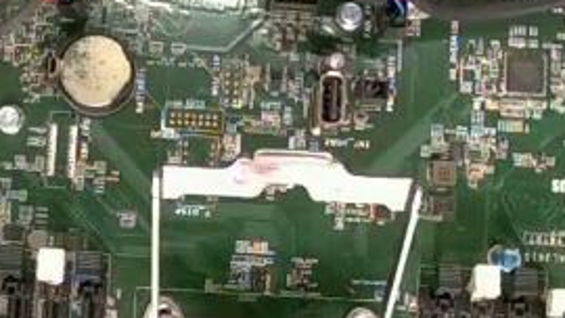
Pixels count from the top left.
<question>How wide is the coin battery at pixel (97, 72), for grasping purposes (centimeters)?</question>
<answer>~2.2 cm</answer>
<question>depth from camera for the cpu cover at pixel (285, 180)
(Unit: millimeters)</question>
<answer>~232 mm</answer>
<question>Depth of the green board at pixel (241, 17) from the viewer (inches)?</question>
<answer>~9.3 in</answer>
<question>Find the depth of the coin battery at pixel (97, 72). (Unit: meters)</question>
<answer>~0.230 m</answer>
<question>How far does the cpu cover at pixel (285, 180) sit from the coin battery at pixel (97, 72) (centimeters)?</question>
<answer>~6.0 cm</answer>
